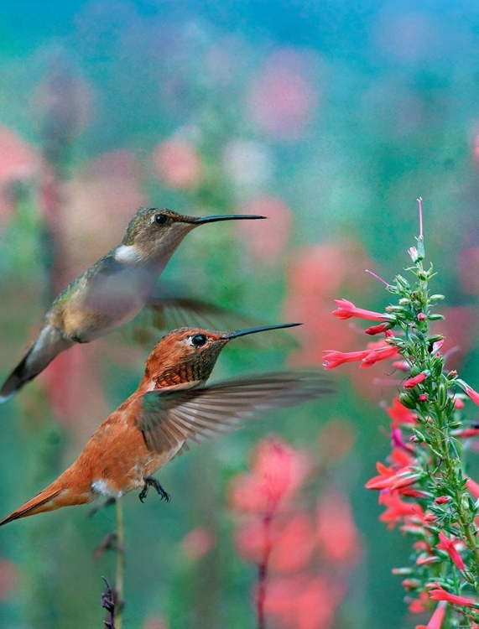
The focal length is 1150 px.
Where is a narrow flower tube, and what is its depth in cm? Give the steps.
Location: (357, 312)
Edges: (334, 310), (393, 319)
Apparent size = √((393 - 334)² + (319 - 310)²) = 60 px
True size ≈ 1.5 cm
Depth = focal length · true size / apparent size = 1150 · 1.5 / 60 = 28.8 cm
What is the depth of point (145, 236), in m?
0.357
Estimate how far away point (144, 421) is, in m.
0.322
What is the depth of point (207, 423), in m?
0.310
